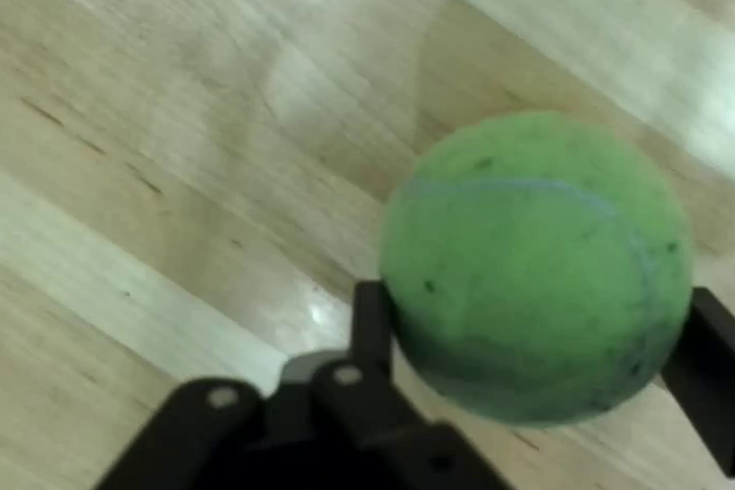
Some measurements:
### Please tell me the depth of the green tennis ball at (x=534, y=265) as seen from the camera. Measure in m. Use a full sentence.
The green tennis ball at (x=534, y=265) is at a depth of 0.135 m.

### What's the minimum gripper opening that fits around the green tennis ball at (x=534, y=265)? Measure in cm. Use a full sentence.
A grasp on the green tennis ball at (x=534, y=265) requires a jaw opening of about 5.7 cm.

